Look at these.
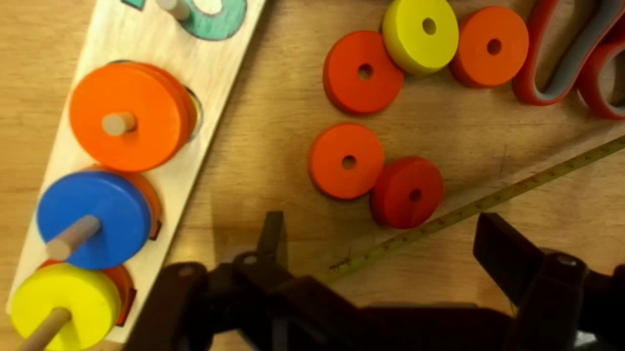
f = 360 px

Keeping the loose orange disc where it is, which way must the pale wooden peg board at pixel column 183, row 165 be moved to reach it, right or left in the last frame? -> right
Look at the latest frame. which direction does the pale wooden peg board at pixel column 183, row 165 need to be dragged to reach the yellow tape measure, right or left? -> right
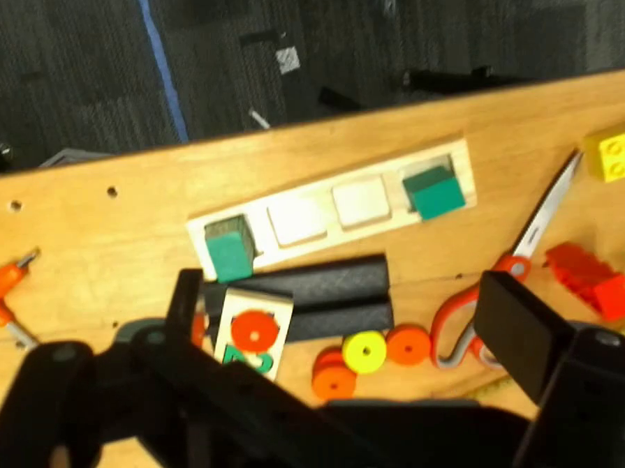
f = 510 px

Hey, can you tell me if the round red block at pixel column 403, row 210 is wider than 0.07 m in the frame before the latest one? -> nope
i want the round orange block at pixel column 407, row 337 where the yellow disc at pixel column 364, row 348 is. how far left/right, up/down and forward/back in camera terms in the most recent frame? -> left by 0.035 m; down by 0.009 m; forward by 0.002 m
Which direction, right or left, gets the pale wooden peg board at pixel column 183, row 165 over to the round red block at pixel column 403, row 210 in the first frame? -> right
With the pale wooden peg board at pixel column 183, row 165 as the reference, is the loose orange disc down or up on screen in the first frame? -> up
